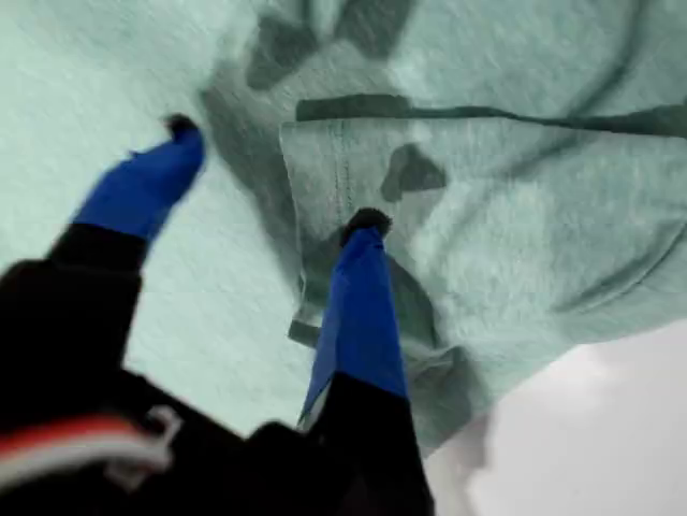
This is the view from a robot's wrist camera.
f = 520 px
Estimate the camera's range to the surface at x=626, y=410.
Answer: Around 20.3 cm.
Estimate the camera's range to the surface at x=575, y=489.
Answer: Around 23.2 cm.
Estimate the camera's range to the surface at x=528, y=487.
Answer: Around 23.9 cm.
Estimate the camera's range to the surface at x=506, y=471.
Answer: Around 23.8 cm.
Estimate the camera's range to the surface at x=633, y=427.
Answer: Around 20.6 cm.
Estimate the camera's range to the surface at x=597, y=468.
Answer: Around 22.2 cm.
